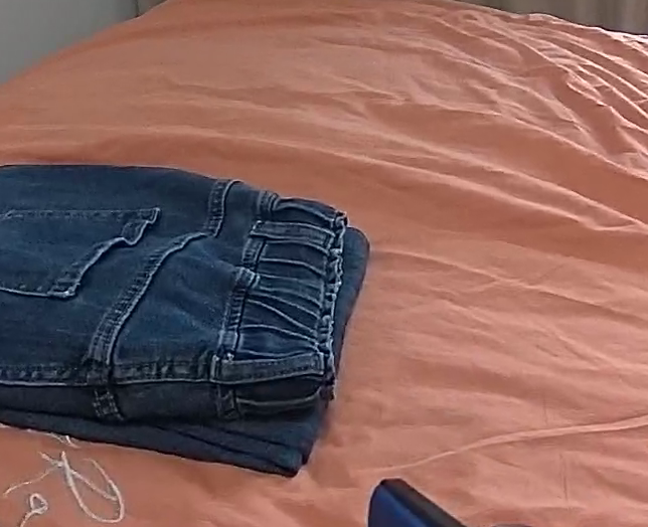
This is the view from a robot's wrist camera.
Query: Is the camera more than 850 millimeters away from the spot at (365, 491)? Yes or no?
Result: no
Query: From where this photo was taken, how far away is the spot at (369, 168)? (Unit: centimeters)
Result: 65.0
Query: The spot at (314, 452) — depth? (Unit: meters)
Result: 0.417
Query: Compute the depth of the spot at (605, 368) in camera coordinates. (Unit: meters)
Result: 0.466
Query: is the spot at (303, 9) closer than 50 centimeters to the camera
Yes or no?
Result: no
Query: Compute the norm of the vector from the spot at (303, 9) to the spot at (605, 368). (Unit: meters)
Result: 0.850
